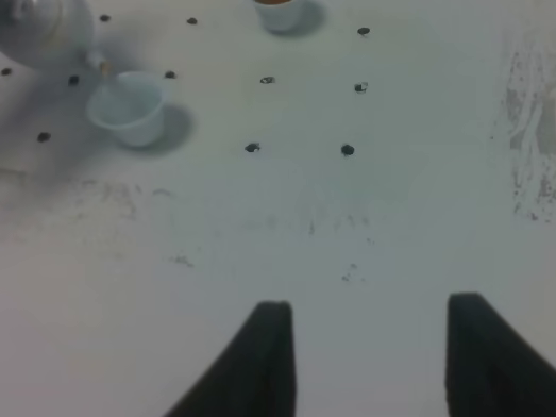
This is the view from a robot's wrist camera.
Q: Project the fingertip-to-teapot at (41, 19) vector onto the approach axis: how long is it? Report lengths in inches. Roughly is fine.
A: 14
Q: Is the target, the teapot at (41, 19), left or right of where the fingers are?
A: left
